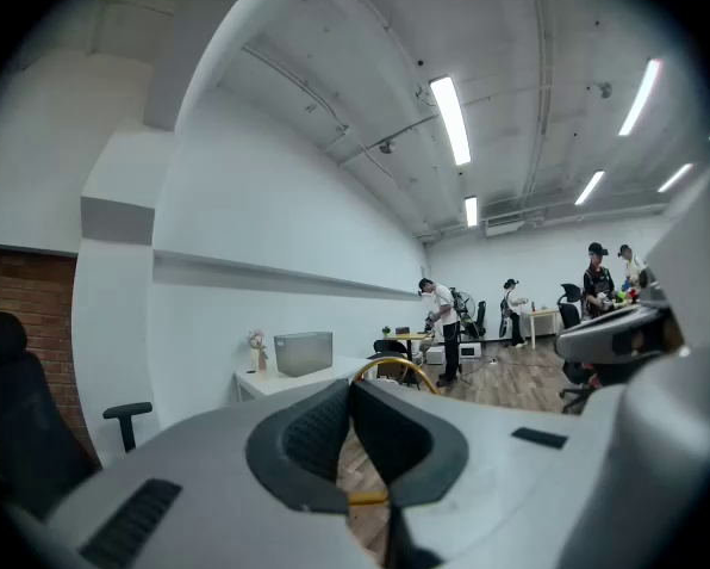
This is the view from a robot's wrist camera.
Can you tell me whether the point at (449, 351) or the point at (331, 296) is closer to the camera? the point at (331, 296)
Tell me the distance from the viewpoint to the point at (469, 385). around 2.05 meters
Give me the range from the camera to the point at (496, 161). around 2.38 meters
Could you check if the point at (341, 212) is closer to the camera than 4 meters? yes
what depth is the point at (422, 209) at around 3.92 meters
Checking: how far is the point at (487, 394) from my camera right now? around 1.73 meters
